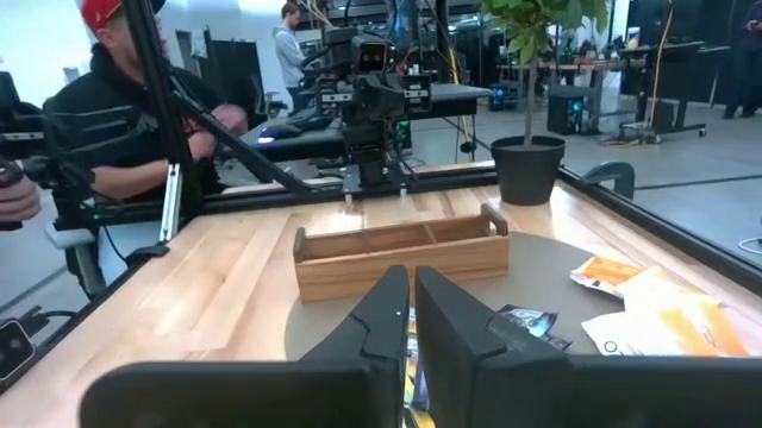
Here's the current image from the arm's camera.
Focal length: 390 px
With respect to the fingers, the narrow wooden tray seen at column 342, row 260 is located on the left.
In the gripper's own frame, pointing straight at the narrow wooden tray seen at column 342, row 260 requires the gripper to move down.
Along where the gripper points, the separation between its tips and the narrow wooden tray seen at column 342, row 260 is 28.6 cm.
